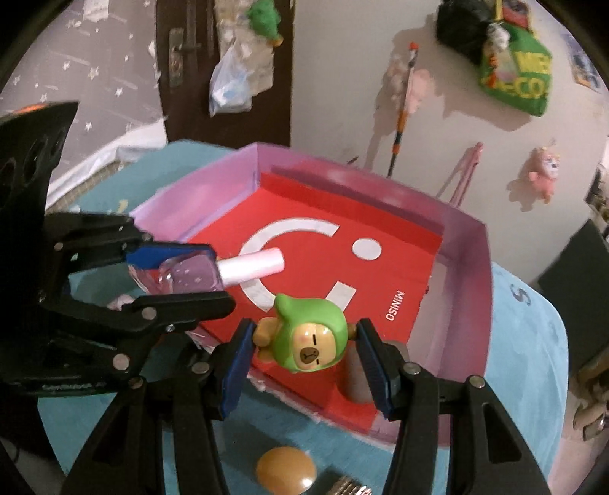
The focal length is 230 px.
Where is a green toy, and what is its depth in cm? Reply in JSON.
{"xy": [307, 337], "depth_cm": 10.1}
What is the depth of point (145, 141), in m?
0.57
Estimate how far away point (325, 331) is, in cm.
10.4
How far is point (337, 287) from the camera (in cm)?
21.7
